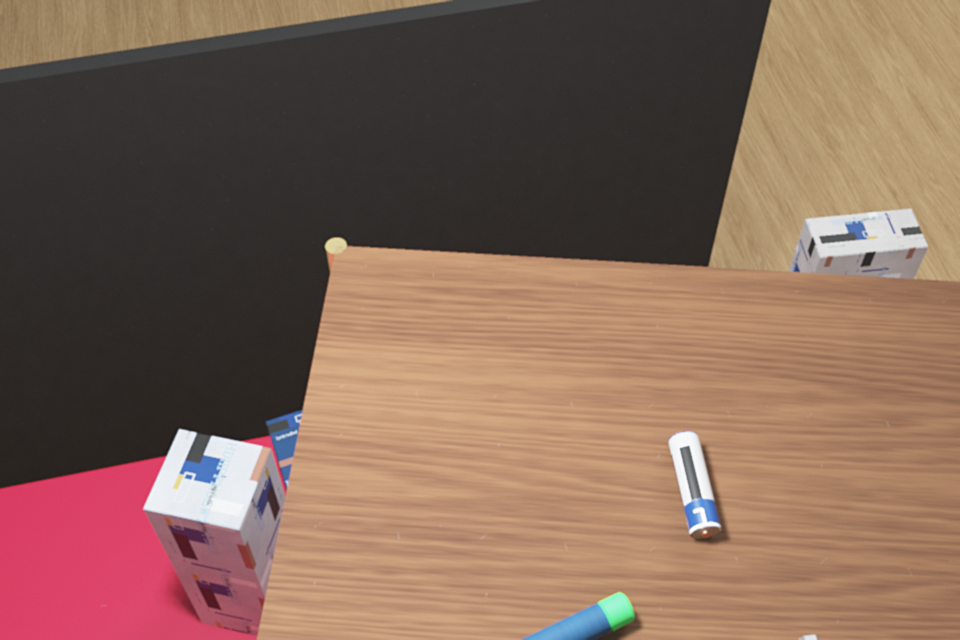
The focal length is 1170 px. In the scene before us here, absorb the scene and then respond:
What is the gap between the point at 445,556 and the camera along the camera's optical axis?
535 millimetres

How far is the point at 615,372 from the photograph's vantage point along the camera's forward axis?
0.594 metres

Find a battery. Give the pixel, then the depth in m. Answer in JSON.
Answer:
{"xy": [694, 485], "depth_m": 0.540}

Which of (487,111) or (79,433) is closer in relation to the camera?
(487,111)

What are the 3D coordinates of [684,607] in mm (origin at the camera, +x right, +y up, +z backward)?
(91, -128, -519)

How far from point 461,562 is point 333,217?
0.840 meters

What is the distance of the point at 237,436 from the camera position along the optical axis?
5.371 ft

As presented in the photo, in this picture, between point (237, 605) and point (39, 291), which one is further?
point (39, 291)

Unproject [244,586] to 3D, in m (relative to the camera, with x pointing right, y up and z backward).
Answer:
(-0.168, -0.190, -0.831)

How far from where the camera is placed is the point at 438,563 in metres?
0.533

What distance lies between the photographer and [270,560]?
835 millimetres

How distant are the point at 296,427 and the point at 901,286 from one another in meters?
0.501

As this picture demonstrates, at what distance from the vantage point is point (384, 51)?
115.3 centimetres

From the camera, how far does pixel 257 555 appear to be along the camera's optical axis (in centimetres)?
80.2

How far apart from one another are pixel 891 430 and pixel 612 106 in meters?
0.771

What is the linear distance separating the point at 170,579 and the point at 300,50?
0.512 metres

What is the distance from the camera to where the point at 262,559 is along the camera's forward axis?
815 mm

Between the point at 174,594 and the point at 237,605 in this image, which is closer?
the point at 237,605
